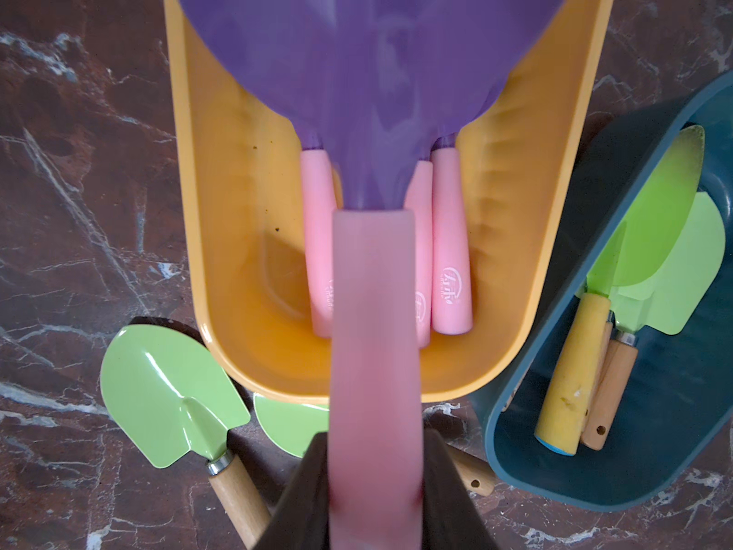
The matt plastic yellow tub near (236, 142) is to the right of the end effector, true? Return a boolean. False
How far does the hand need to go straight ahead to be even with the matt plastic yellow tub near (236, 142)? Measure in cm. 10.3
